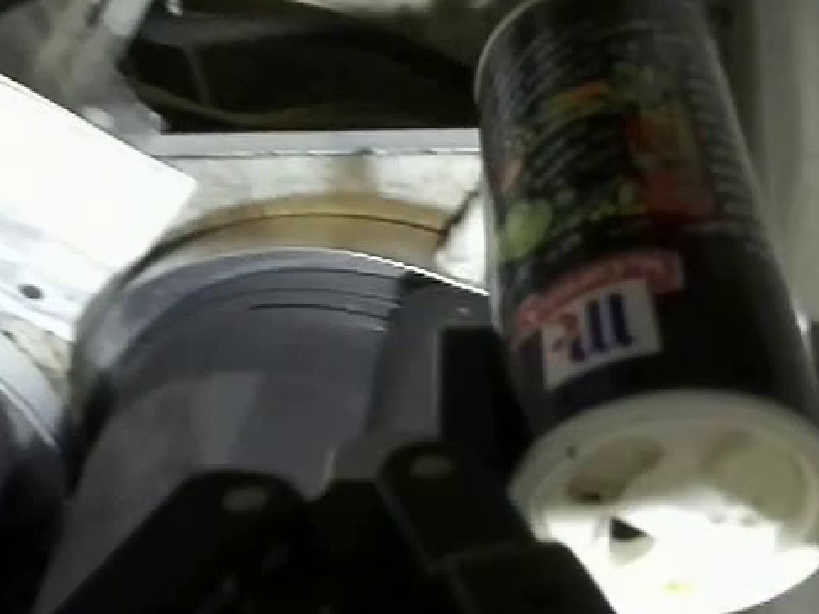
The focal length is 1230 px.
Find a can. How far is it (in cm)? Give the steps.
Pixel: (683, 478)
Opposite edges: (507, 345), (773, 260)
Span in pixels = √((773 - 507)² + (345 - 260)²) = 279 px
Real span ≈ 3.4 cm
Depth = focal length · real span / span in pixels = 1230 · 3.4 / 279 = 15.0 cm
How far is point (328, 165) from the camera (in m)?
0.999
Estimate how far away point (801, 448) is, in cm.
13.5
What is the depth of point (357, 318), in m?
1.045
